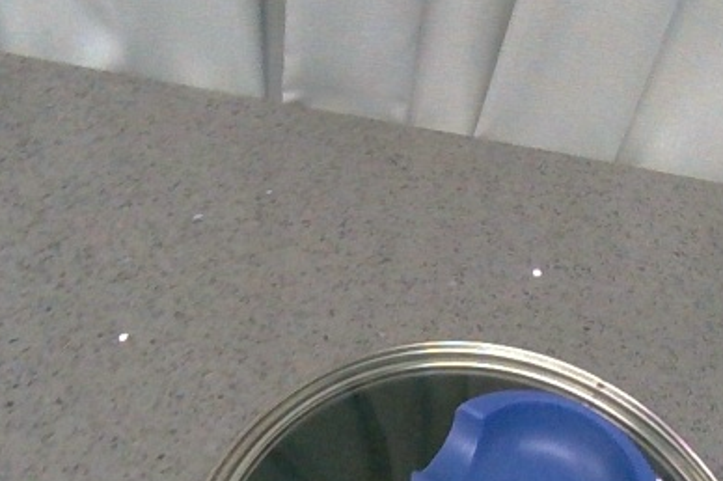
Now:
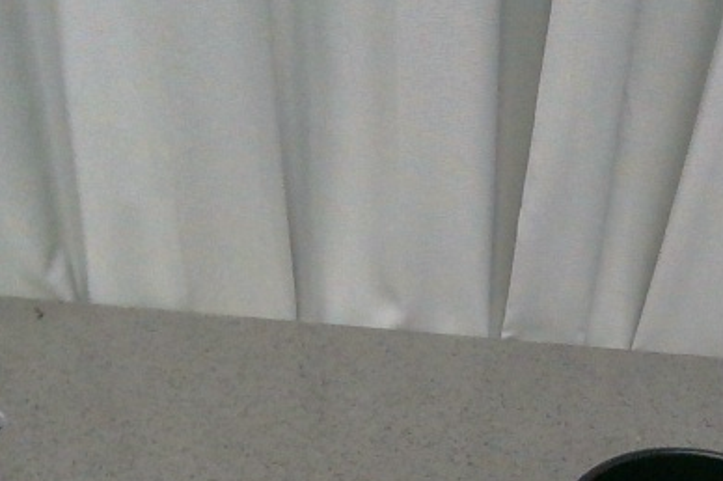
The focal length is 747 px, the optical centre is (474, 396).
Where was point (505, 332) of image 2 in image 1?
[288, 93]
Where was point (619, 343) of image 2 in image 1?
[457, 125]
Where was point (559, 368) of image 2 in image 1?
[360, 158]
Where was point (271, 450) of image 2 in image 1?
out of view
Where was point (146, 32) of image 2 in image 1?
out of view
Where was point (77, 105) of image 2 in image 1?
out of view
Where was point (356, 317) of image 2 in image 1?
[51, 45]
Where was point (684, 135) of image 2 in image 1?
out of view
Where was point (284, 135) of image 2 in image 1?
out of view
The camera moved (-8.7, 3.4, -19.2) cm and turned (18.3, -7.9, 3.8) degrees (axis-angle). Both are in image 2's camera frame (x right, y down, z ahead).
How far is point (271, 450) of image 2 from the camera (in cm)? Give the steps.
Same point in image 1: out of view, so can't triangulate
Depth by eye ~ 55.2 cm
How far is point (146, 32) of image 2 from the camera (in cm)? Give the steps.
Same point in image 1: out of view, so can't triangulate
Depth by eye ~ 58.0 cm
